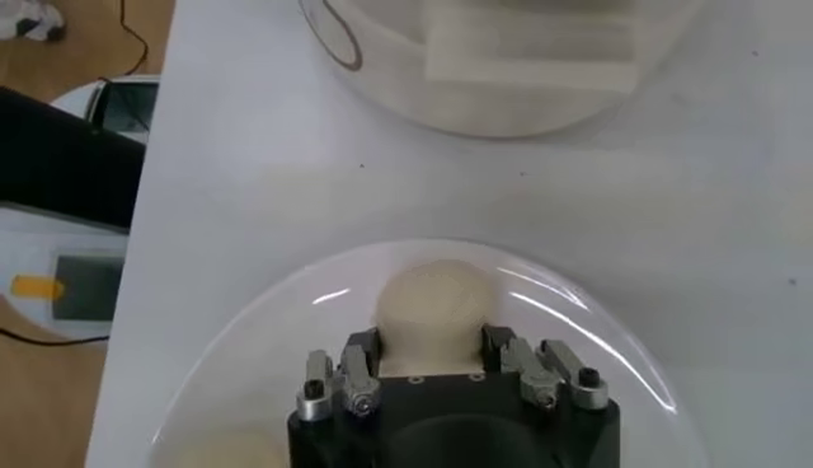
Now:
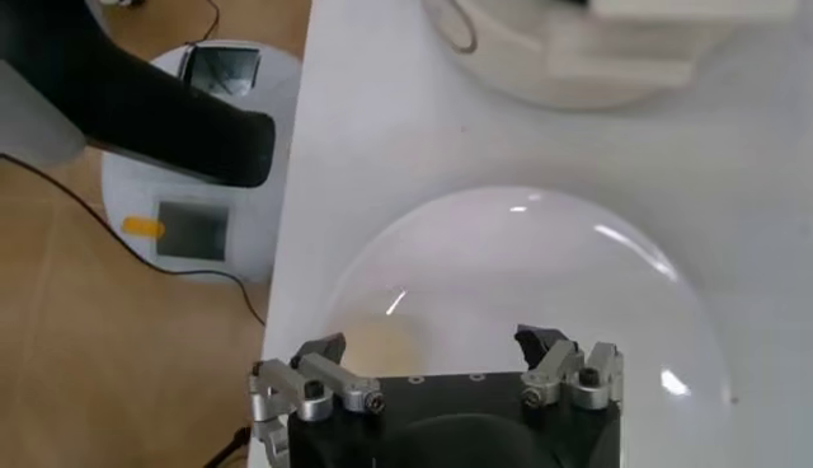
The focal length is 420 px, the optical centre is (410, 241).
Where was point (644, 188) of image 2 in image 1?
[590, 232]
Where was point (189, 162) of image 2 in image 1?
[88, 210]
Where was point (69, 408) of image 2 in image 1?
out of view
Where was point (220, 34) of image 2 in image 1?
[146, 70]
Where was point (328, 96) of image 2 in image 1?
[188, 128]
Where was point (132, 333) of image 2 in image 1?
[33, 411]
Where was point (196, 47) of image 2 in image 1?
[109, 83]
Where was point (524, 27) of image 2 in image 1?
[404, 25]
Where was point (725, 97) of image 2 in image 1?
[676, 117]
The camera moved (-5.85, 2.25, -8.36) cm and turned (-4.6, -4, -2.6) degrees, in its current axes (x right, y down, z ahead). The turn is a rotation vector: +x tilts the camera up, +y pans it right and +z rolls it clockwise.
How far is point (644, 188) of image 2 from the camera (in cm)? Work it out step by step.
In image 1: (590, 232)
Lens distortion: small
With the camera's turn undone = (590, 232) rotated by (4.6, 4, 2.6) degrees = (628, 206)
Disparity in y = 206 − 188 = 18 px
Pixels from centre = 206 − 241 = -35 px
Depth = (focal length × move down − pixels from centre × move ahead) / disparity = (420 × 2.25 − (-35) × (-8.36)) / 18 = (945 − 292.6) / 18 = 652.4 / 18 = 36.2 cm
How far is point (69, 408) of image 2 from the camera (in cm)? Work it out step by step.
In image 1: out of view, so can't triangulate
Depth by eye ≈ 111.1 cm
